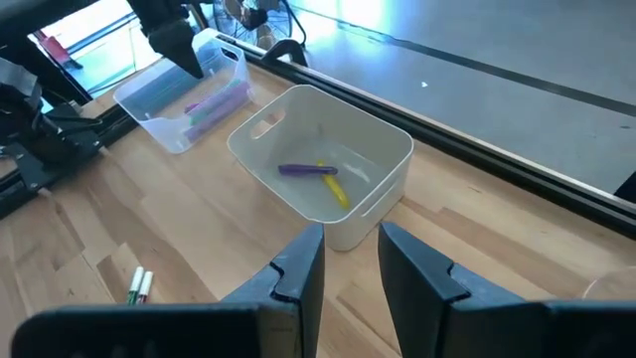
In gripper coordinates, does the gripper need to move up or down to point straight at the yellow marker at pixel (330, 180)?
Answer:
To aim directly at the yellow marker at pixel (330, 180), the end effector must shift, in its own frame, down.
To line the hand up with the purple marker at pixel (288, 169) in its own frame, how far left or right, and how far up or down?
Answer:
The in-plane displacement from the gripper axis to the purple marker at pixel (288, 169) amounts to 60 millimetres to the left and 87 millimetres down.
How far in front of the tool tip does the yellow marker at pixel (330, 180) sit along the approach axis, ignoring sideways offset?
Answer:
292 millimetres more.
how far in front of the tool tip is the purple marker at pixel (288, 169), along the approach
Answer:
The purple marker at pixel (288, 169) is 319 millimetres ahead.
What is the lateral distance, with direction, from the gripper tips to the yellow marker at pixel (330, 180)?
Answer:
3 millimetres to the left, more or less.
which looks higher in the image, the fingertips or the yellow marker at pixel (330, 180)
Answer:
In the image, the yellow marker at pixel (330, 180) appears higher than the fingertips.
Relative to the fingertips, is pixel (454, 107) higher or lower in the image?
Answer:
In the image, pixel (454, 107) appears higher than the fingertips.
